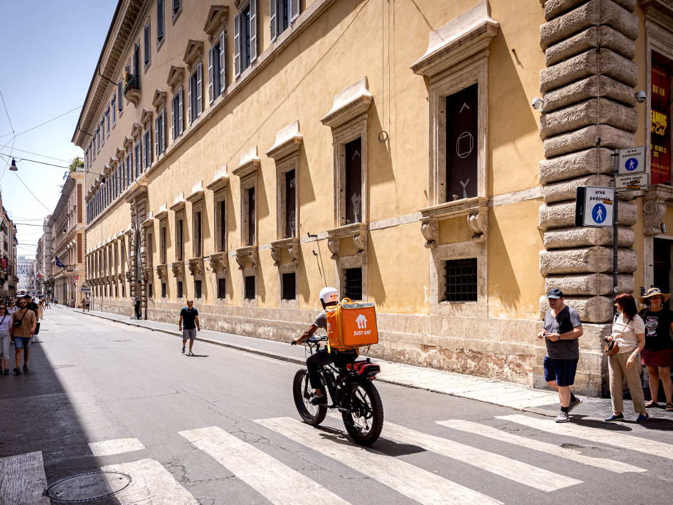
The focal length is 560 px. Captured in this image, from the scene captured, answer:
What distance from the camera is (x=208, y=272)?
1086 inches

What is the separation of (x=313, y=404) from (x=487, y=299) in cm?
535

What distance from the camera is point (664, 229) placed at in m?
10.1

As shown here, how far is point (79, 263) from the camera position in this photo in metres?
78.9

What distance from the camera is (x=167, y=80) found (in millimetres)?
33707

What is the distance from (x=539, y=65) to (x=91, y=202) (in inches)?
2576

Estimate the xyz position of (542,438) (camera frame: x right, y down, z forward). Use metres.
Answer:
(2.41, 2.17, 6.46)

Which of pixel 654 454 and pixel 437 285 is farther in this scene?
pixel 437 285

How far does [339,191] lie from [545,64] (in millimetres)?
7702

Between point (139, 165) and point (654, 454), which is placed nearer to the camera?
point (654, 454)

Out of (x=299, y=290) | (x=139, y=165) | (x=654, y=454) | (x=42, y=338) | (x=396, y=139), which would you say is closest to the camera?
(x=654, y=454)

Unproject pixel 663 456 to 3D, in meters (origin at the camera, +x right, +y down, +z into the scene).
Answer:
(3.34, 2.08, 5.61)

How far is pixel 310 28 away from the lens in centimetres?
1831

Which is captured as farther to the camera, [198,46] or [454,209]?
[198,46]

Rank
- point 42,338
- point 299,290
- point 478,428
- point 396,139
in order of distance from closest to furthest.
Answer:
point 478,428, point 396,139, point 299,290, point 42,338

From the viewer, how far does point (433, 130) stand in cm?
1268

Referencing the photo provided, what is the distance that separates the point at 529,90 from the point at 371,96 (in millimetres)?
5495

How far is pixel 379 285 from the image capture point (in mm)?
14732

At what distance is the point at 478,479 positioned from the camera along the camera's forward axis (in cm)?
490

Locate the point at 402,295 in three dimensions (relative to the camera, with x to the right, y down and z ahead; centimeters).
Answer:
(163, 106, 1376)

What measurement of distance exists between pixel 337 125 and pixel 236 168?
26.8ft

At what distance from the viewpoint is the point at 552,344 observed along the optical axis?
7.51 meters

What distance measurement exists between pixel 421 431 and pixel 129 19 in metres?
43.8
